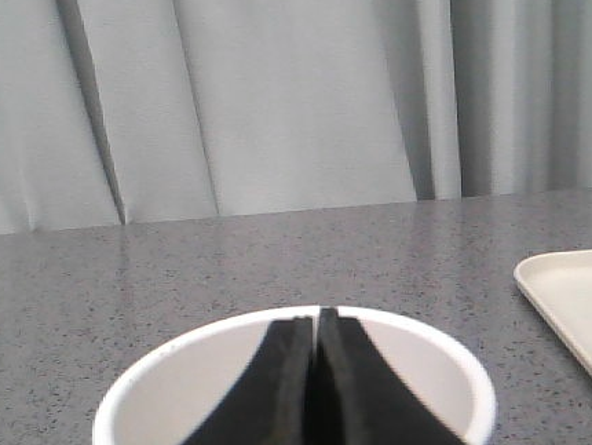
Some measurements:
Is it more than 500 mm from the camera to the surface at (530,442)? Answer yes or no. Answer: no
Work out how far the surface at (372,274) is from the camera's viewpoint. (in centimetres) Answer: Maybe 46.7 cm.
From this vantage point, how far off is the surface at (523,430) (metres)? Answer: It's roughly 0.283 m from the lens.
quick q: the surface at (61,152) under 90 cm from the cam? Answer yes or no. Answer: yes
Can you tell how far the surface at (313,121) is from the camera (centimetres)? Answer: Roughly 61.7 cm from the viewpoint.
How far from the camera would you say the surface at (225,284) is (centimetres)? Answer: 47.7 cm or so.
